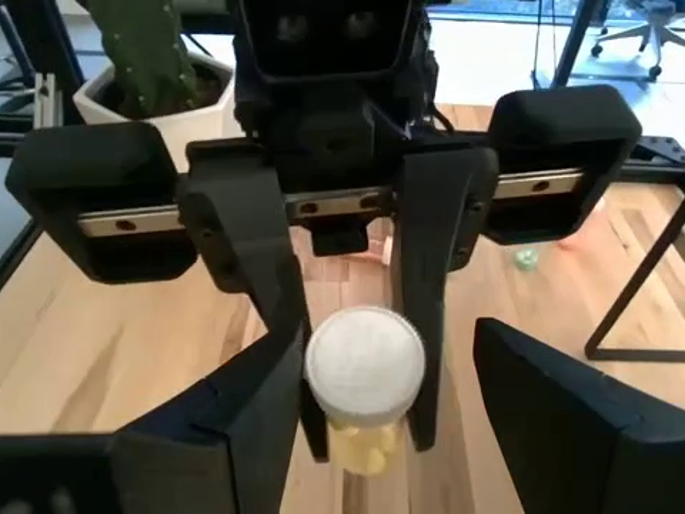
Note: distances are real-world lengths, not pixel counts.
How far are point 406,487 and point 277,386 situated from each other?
0.896 ft

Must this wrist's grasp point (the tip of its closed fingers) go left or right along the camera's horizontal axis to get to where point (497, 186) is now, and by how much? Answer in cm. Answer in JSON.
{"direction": "right", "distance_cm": 3.7}

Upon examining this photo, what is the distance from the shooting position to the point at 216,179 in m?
0.132

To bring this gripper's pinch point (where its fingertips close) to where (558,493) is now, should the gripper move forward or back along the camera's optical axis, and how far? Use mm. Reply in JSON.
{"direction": "back", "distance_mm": 38}

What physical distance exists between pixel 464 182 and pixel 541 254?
37.7cm

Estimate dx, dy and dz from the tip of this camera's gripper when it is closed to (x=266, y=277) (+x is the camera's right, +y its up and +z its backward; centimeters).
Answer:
(-3.4, 1.3, -2.0)

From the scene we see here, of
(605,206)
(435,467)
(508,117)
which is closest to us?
(508,117)

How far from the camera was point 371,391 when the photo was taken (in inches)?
3.75

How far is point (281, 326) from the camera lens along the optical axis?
0.333ft

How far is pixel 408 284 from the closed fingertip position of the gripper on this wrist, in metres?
0.027

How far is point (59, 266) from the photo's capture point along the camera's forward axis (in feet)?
1.459

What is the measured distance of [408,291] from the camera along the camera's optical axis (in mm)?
133

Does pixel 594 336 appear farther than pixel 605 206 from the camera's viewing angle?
No

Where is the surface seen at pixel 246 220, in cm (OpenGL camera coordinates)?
(-2.7, 1.0, -13.1)

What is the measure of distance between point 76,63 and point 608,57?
3399 mm

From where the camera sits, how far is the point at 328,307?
1.371 ft

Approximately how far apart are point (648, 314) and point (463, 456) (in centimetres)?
23.6

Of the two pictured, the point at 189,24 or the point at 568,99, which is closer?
the point at 568,99

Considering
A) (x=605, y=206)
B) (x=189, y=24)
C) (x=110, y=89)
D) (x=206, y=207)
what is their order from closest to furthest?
(x=206, y=207)
(x=110, y=89)
(x=605, y=206)
(x=189, y=24)

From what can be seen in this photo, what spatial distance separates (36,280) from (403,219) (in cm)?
42.4

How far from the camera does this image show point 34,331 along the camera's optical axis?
392 millimetres

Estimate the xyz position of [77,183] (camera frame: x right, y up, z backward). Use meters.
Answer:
(-0.074, 0.021, -0.131)

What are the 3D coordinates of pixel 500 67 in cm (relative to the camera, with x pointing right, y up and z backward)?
(96.5, 115.5, -279.5)

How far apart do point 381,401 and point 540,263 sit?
418 mm

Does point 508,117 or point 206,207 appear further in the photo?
point 508,117

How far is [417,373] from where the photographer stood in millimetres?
99

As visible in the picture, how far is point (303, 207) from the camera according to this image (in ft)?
0.504
